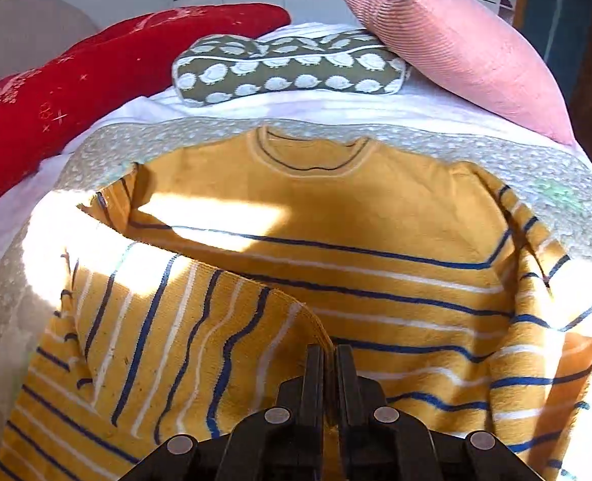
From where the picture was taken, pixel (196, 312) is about 17.0 centimetres away.
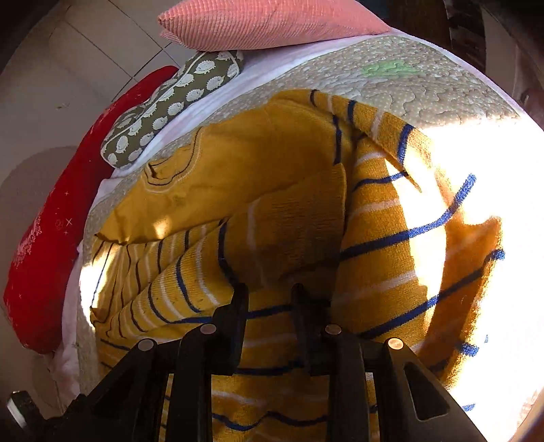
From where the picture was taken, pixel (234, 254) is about 12.6 centimetres away.
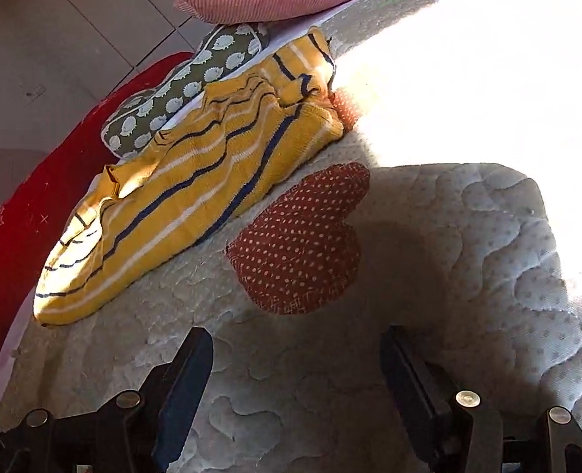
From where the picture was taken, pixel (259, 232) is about 18.8 centimetres away.
